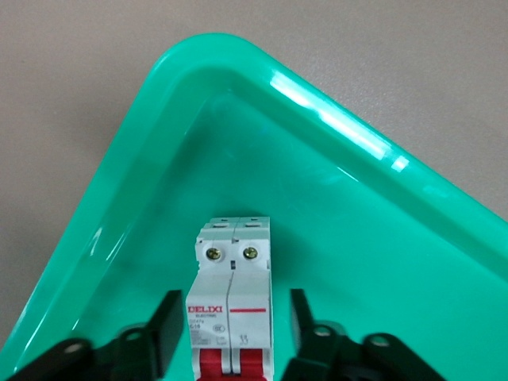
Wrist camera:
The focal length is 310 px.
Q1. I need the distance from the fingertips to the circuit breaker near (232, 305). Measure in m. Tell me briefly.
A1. 0.034 m in a straight line.

